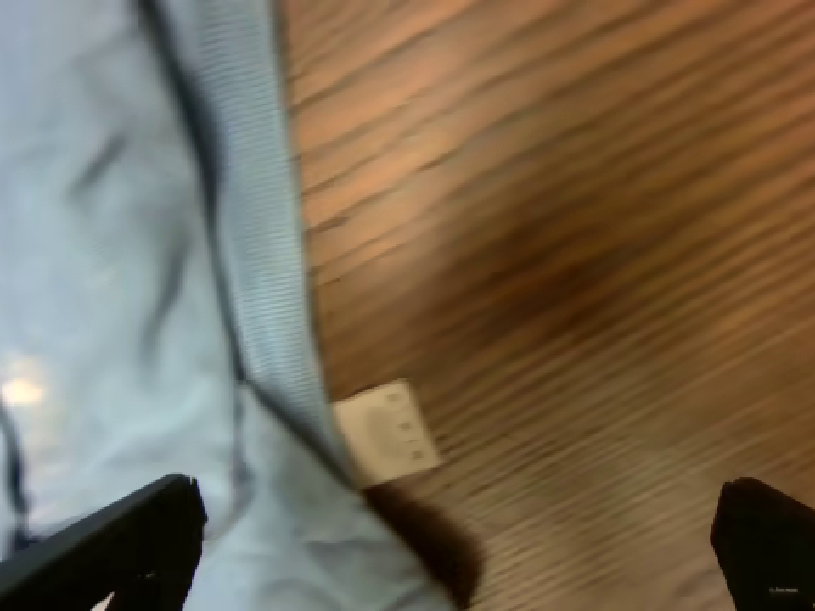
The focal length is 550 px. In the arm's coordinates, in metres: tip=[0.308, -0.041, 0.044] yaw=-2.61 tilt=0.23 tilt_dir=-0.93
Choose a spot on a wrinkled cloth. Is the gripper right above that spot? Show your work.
Wrinkled cloth: at (92, 392)
Where the gripper would land: (464, 394)
Gap right in the image: about -0.093 m
Gap up in the image: about 0.003 m
Image right, in the arm's axes = (cos(yaw), sin(yaw)) = (cos(-2.61), sin(-2.61)) = (-0.862, -0.507)
Image up, in the arm's axes = (-sin(yaw), cos(yaw)) = (0.507, -0.862)
Move = gap right * image right + gap up * image up = -0.093 * (-0.862, -0.507) + 0.003 * (0.507, -0.862) = (0.082, 0.045) m
Goal = tip + move = (0.308, -0.041) + (0.082, 0.045) = (0.390, 0.004) m
Length of the move = sqrt(0.082^2 + 0.045^2) = 0.094 m
Lined up (within 0.02 m)? 0.094 >= 0.02, so no
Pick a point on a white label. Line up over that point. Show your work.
White label: at (382, 425)
Where the gripper would land: (464, 394)
Gap right in the image: about -0.023 m
Gap up in the image: about -0.010 m
Image right, in the arm's axes = (cos(yaw), sin(yaw)) = (cos(-2.61), sin(-2.61)) = (-0.862, -0.507)
Image up, in the arm's axes = (-sin(yaw), cos(yaw)) = (0.507, -0.862)
Move = gap right * image right + gap up * image up = -0.023 * (-0.862, -0.507) + (-0.010) * (0.507, -0.862) = (0.015, 0.020) m
Goal = tip + move = (0.308, -0.041) + (0.015, 0.020) = (0.323, -0.021) m
Length of the move = sqrt(0.015^2 + 0.020^2) = 0.025 m
Lined up before the move (within 0.02 m)? 0.025 >= 0.02, so no
